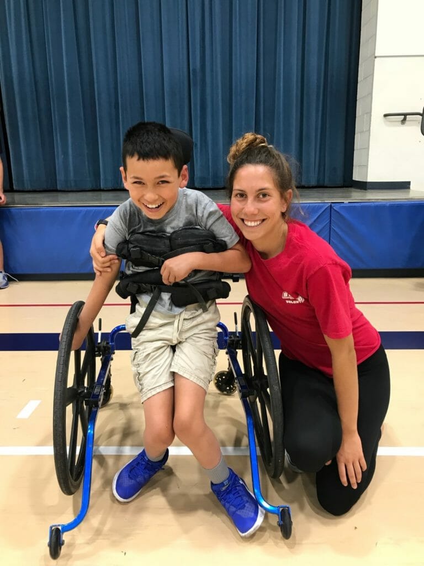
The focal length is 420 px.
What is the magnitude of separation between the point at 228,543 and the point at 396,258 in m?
2.98

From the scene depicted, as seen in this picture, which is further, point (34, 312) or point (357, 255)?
point (357, 255)

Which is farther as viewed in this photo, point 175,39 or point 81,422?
point 175,39

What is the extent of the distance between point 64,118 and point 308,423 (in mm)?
4901

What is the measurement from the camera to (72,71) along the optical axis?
4.85m

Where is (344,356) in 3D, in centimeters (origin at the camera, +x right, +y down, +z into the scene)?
(38, 21, 118)

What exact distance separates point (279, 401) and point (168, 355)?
39 centimetres

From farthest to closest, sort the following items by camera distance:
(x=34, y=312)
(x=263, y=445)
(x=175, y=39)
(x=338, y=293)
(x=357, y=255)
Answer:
1. (x=175, y=39)
2. (x=357, y=255)
3. (x=34, y=312)
4. (x=263, y=445)
5. (x=338, y=293)

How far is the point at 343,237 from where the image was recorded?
139 inches

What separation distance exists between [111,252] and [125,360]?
1.09 meters

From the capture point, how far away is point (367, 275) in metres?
3.70

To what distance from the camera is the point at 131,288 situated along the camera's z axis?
4.44 ft

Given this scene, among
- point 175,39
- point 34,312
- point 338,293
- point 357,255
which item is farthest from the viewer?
point 175,39

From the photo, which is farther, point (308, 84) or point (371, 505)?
point (308, 84)

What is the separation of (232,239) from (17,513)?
110 cm

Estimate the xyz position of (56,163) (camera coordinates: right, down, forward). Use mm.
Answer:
(-1921, -1466, 5141)

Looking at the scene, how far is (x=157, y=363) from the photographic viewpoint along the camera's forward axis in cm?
133

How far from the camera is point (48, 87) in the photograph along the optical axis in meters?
5.00

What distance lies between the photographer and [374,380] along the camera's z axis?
4.44ft

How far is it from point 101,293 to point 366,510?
3.55 feet

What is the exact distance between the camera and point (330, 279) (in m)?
1.15

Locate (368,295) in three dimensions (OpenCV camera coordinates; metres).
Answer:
(1.21, 0.10, 3.21)

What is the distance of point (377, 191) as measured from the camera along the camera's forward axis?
4391 mm
